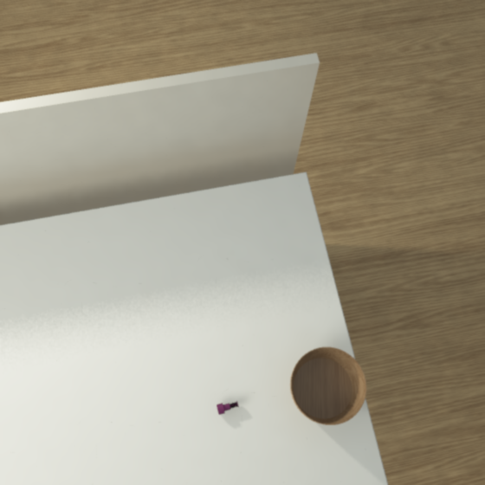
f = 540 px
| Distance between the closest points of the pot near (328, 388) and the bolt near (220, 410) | 9.5 cm |
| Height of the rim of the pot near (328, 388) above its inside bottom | 6.4 cm |
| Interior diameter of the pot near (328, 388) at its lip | 12.7 cm |
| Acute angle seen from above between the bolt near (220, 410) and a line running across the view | 15 deg |
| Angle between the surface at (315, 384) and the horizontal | 0 deg |
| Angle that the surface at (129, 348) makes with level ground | 0 deg |
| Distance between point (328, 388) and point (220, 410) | 19.9 cm |
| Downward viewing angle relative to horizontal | 71 deg |
